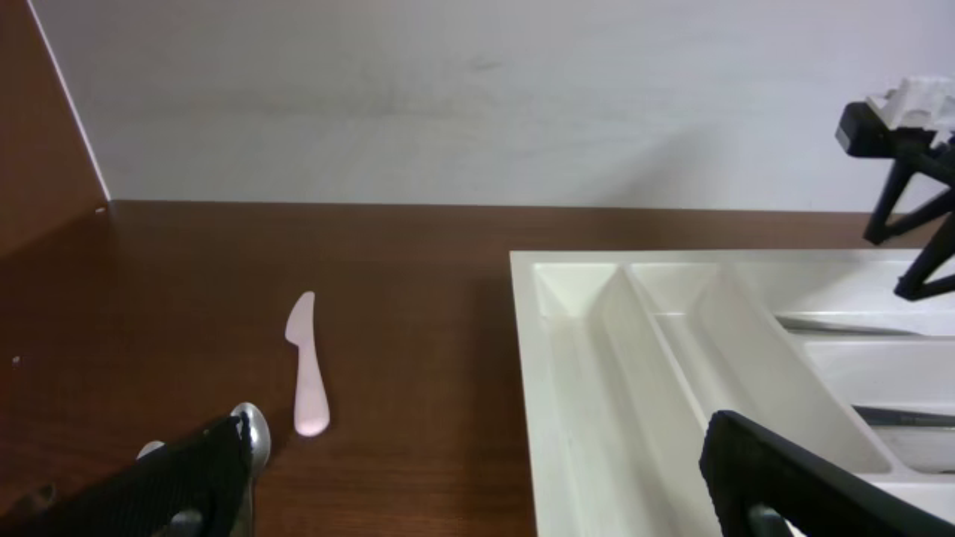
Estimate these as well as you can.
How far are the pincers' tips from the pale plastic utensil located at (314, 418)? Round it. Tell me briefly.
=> Looks like 24 centimetres.
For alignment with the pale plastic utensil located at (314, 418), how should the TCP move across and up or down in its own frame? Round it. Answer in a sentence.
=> The gripper should go 10 centimetres left and 15 centimetres down.
